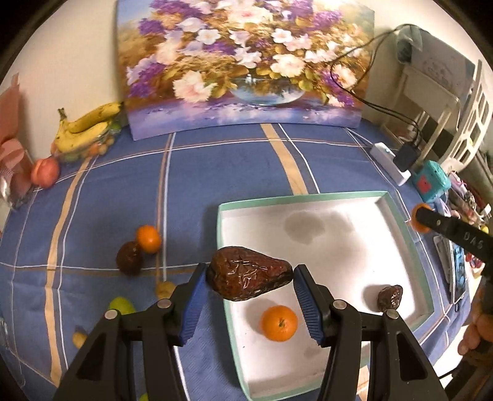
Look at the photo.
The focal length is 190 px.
(1) Is the list [the small dark fruit at pixel (390, 298), the green fruit at pixel (121, 305)] already sorted by image x from smallest to largest, with x growing rightward?
Solution: No.
(2) Sweeping your eyes across the image from left to right, which do you reach first, the small dark fruit at pixel (390, 298) or the dark brown wrinkled avocado at pixel (246, 274)?
Solution: The dark brown wrinkled avocado.
(3) As the camera sees it, on which side, left or right, is the dark brown wrinkled avocado at pixel (246, 274) free to be touched without a sideways swipe also catching the green fruit at pixel (121, 305)?
Solution: Right.
(4) Switching sharp focus from the green fruit at pixel (121, 305) to the dark brown wrinkled avocado at pixel (246, 274), should the focus distance move nearer or farther?
Solution: Nearer.
